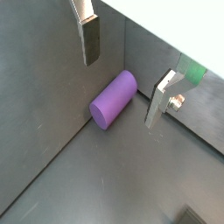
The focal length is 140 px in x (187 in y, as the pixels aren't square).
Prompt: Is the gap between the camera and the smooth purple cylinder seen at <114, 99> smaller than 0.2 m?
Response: no

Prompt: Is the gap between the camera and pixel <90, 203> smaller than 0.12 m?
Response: no

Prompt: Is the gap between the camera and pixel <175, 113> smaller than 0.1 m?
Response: no

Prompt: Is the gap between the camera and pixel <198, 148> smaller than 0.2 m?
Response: no

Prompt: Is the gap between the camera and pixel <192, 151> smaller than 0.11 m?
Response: no

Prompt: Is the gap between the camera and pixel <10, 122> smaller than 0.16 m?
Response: no

